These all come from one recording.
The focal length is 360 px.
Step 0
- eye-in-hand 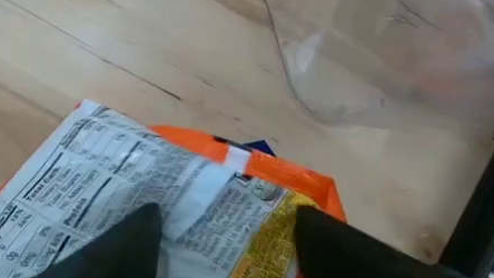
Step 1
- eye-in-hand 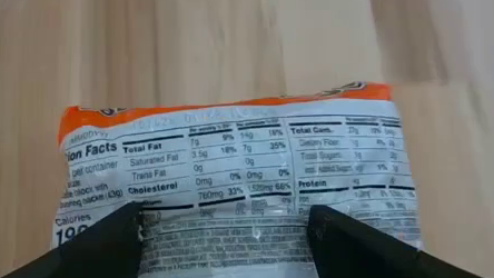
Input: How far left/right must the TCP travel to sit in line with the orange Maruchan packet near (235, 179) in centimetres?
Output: 0.1 cm right, roughly.
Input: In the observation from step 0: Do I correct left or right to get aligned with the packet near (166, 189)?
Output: Left, no doubt.
